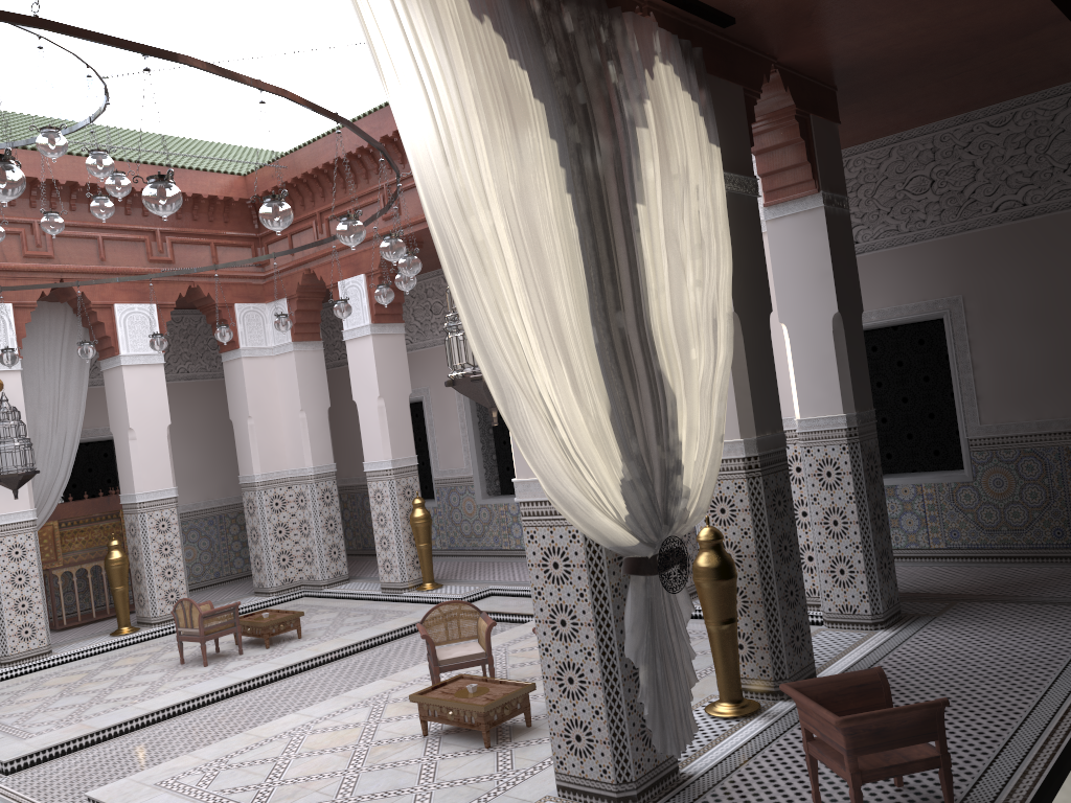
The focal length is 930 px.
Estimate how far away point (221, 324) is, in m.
4.186
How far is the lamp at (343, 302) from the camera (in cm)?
393.7
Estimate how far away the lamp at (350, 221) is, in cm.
246.1
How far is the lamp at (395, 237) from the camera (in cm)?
276.5
